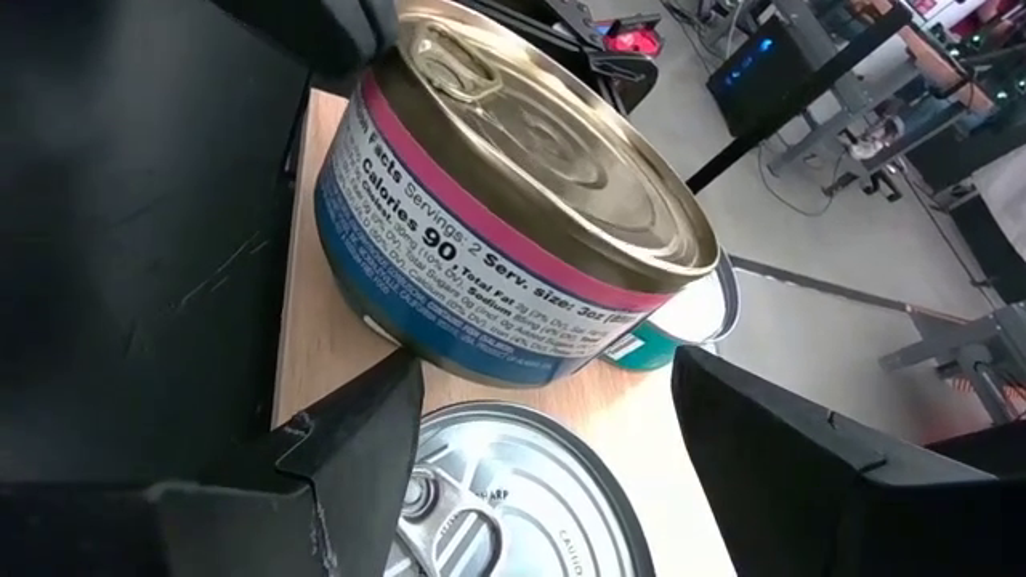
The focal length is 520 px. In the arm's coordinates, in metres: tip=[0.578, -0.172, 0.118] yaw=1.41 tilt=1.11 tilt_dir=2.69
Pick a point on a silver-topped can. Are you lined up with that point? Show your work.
Silver-topped can: pixel (480, 491)
Where the gripper would land if lowered vertically: (562, 373)
Gap right in the image: about -0.001 m
Gap up in the image: about -0.014 m
Image right, in the arm's axes = (cos(yaw), sin(yaw)) = (cos(1.41), sin(1.41)) = (0.160, 0.987)
Image up, in the arm's axes = (-sin(yaw), cos(yaw)) = (-0.987, 0.160)
Move = gap right * image right + gap up * image up = -0.001 * (0.160, 0.987) + (-0.014) * (-0.987, 0.160) = (0.014, -0.003) m
Target = tip + move = (0.578, -0.172) + (0.014, -0.003) = (0.592, -0.175) m
Distance to move = sqrt(0.014^2 + (-0.003)^2) = 0.014 m
Lined up (within 0.02 m)? 0.014 < 0.02, so yes
